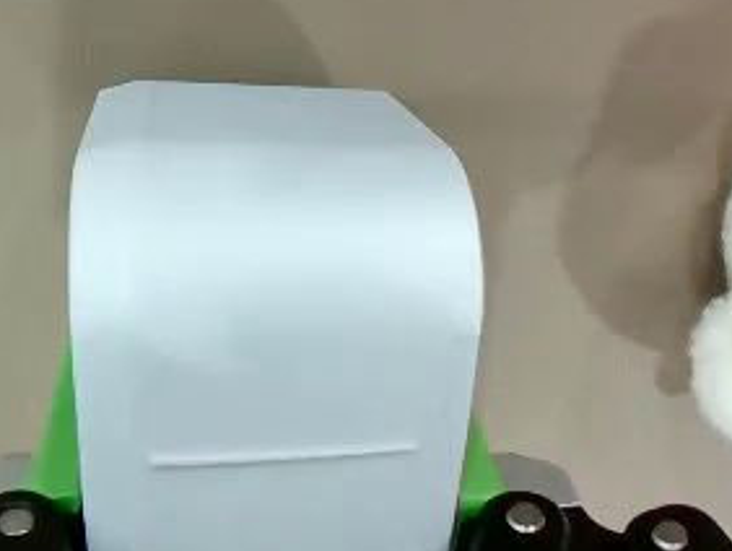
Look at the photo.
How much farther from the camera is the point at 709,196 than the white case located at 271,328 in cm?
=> 9.7
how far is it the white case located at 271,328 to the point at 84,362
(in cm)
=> 2.0
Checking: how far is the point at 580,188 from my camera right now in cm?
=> 18.6
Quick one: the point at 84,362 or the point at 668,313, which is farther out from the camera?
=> point at 668,313
